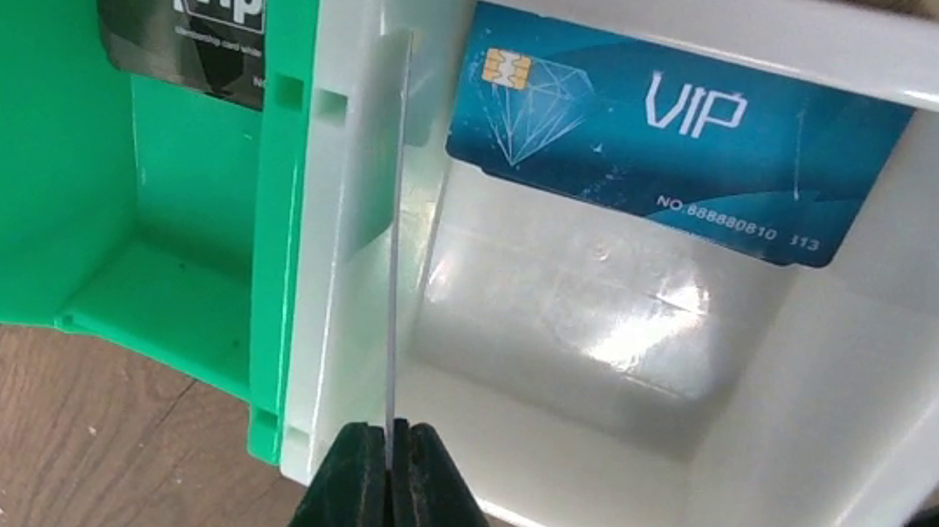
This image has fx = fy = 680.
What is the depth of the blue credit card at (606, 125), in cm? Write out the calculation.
Actual span ≈ 9.4 cm
Endpoints: (459, 89), (867, 191)
Span in the image = √((867 − 459)² + (191 − 89)²) = 421 px
Depth = focal length × actual span ÷ span in the image = 680 × 9.4 ÷ 421 = 15.2 cm
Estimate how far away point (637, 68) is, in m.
0.15
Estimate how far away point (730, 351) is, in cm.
19.8
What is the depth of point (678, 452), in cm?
22.1
